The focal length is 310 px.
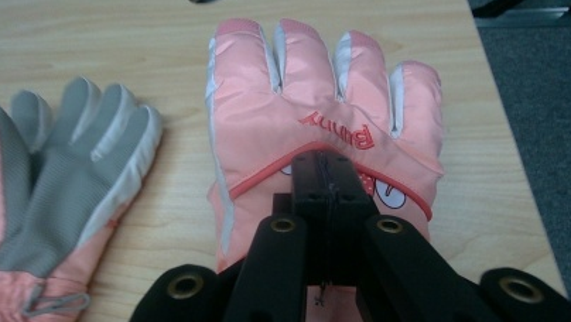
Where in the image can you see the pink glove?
[321,100]

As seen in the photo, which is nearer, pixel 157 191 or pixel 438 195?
pixel 438 195

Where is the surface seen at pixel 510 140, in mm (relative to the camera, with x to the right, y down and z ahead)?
(149, -14, 200)

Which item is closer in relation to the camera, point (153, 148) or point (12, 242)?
point (12, 242)

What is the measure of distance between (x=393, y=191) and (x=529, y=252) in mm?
111

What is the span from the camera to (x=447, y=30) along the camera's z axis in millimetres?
256

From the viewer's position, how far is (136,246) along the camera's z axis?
19.8 centimetres

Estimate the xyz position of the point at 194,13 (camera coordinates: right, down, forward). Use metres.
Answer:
(-0.093, -0.151, 0.314)

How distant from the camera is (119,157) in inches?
7.98

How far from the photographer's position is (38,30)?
33.5 cm

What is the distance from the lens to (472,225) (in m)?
0.177

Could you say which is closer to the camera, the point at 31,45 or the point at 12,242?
the point at 12,242

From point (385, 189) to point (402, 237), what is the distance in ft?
0.174

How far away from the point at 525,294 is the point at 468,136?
0.177 m

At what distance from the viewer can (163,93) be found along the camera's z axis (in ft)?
0.859

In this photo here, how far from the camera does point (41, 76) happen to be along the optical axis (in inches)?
11.62

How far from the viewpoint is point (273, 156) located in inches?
4.82

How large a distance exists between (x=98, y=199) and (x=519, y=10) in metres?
1.479
